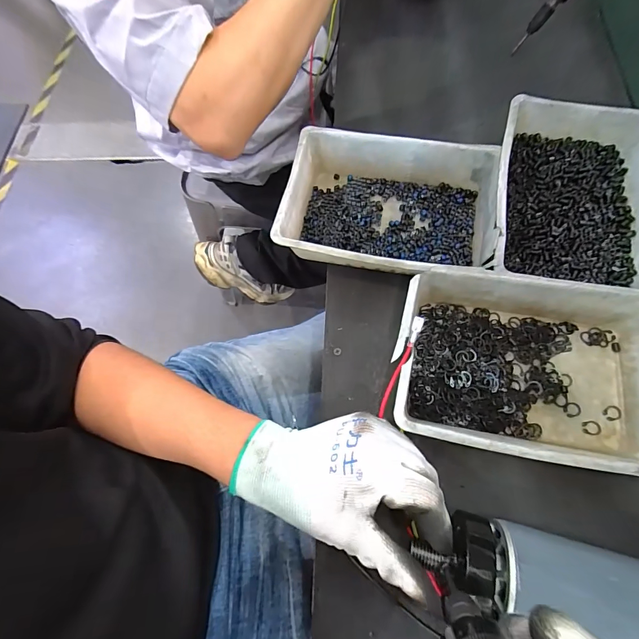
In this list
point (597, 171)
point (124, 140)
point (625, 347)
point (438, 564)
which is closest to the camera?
point (438, 564)

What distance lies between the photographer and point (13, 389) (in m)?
0.267

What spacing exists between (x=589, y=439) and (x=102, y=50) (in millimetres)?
543

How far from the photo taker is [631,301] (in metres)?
0.299

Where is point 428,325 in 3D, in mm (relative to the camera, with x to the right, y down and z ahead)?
(103, 6, 348)

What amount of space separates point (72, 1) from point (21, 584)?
43.4 centimetres

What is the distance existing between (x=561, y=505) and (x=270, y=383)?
346 millimetres

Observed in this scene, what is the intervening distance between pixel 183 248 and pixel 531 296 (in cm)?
121.2

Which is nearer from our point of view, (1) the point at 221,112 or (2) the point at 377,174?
(1) the point at 221,112

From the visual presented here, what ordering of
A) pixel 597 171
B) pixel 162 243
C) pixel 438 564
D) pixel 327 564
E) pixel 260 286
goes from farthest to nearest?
pixel 162 243
pixel 260 286
pixel 597 171
pixel 327 564
pixel 438 564

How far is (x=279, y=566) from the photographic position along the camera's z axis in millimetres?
403

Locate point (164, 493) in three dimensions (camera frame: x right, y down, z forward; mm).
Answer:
(-140, 157, 333)

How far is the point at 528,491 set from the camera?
306 millimetres

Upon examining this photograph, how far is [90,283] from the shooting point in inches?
50.17

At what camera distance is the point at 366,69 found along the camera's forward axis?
19.41 inches

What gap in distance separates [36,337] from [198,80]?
263 millimetres

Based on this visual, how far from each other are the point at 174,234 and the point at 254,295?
57.6 centimetres

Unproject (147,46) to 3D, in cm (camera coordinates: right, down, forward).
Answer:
(-14.8, -23.6, 31.9)

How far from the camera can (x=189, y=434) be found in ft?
0.993

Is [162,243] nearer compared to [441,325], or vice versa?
[441,325]

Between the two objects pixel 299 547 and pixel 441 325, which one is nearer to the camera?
pixel 441 325

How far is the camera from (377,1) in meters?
0.546

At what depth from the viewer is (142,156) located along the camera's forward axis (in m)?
1.457
